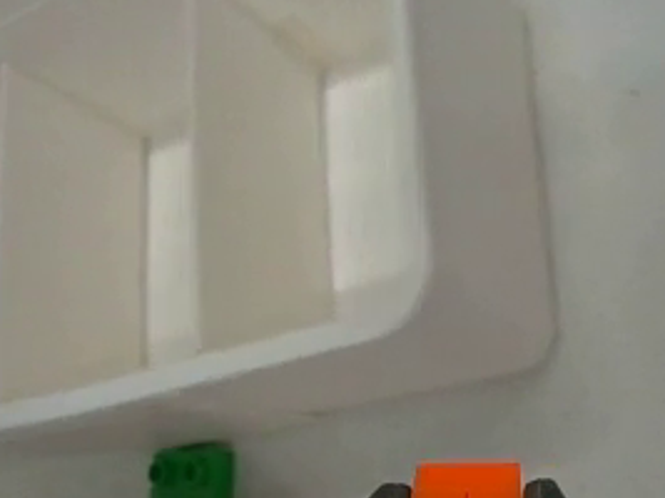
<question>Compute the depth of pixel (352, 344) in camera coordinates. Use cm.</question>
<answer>21.0</answer>
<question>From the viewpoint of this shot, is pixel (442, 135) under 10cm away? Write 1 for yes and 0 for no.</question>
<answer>0</answer>
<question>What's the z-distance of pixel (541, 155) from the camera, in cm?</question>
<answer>30.1</answer>
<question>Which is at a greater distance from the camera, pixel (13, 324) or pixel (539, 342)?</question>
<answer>pixel (13, 324)</answer>
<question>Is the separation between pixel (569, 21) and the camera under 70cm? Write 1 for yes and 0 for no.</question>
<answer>1</answer>
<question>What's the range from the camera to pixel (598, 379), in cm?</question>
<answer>27.0</answer>
